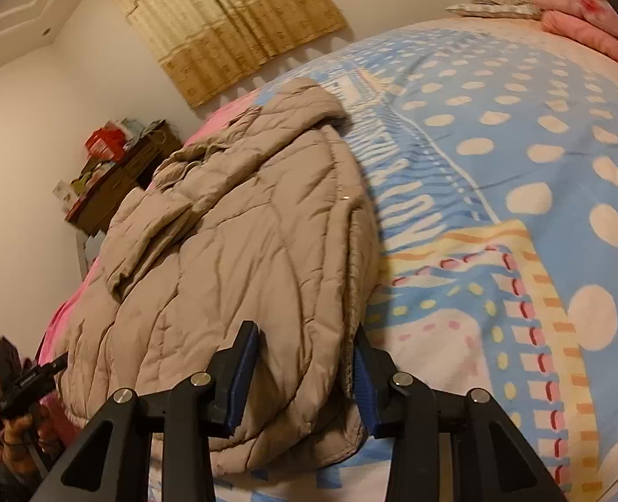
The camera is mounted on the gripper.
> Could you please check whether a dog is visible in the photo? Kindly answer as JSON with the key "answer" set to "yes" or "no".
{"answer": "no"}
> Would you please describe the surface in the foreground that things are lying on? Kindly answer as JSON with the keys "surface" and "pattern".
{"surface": "bed", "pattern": "blue with white dots and colorful printed borders"}
> is the blue dotted blanket seen at (x=514, y=154) further away than 12 inches from cam
Yes or no?
No
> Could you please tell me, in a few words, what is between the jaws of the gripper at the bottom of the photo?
Part of a beige quilted garment
